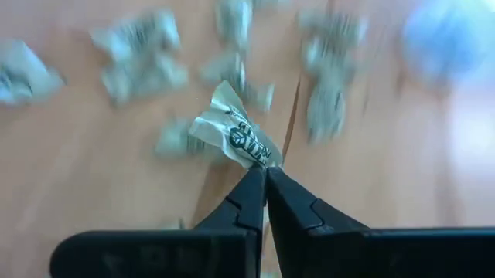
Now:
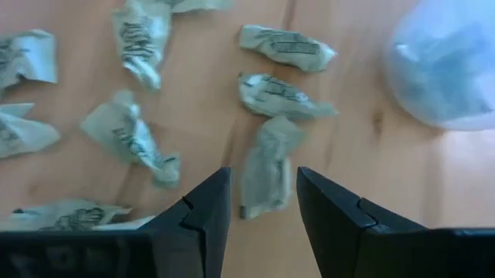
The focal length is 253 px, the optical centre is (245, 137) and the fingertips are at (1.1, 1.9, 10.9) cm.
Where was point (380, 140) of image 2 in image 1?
[401, 99]
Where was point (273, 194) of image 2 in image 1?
[332, 123]
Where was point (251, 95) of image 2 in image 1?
[311, 56]
